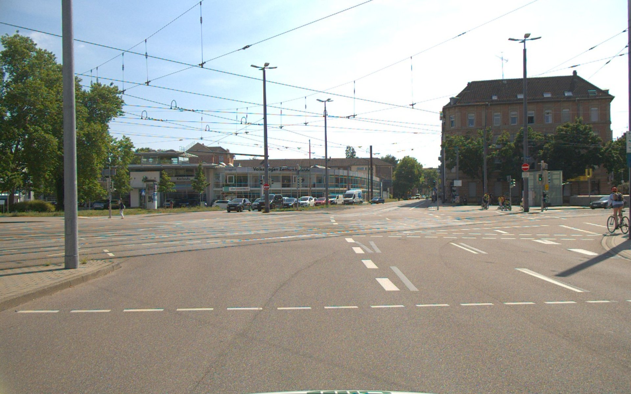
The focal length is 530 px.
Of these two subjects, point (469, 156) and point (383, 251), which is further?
point (469, 156)

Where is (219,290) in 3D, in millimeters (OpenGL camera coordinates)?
(-1736, -1577, -9087)

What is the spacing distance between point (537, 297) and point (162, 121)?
73.6ft

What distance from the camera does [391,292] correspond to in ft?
29.6

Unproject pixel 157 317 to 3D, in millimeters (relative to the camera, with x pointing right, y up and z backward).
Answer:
(-2160, -1564, -7011)

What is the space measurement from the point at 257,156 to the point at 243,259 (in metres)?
39.3

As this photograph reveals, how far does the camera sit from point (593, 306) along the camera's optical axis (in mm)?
7849

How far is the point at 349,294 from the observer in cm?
886

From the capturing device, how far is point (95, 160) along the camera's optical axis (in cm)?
6678

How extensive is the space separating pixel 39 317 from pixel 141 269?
4.50 meters

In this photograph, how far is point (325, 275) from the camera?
11.0 metres

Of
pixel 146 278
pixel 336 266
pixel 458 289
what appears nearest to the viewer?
pixel 458 289

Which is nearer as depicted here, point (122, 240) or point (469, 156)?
point (122, 240)

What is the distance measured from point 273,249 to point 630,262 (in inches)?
372

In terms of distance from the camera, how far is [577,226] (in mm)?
26045

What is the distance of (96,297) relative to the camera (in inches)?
324

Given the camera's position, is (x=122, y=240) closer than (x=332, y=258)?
No

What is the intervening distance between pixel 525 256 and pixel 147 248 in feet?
36.1

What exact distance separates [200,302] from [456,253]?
8991 millimetres

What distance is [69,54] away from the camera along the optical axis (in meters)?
10.5

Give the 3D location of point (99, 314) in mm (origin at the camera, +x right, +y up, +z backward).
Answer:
(-3000, -1552, -7181)

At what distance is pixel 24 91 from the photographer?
5805cm

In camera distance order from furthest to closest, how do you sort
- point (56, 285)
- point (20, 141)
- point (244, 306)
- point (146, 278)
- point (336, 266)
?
1. point (20, 141)
2. point (336, 266)
3. point (146, 278)
4. point (56, 285)
5. point (244, 306)
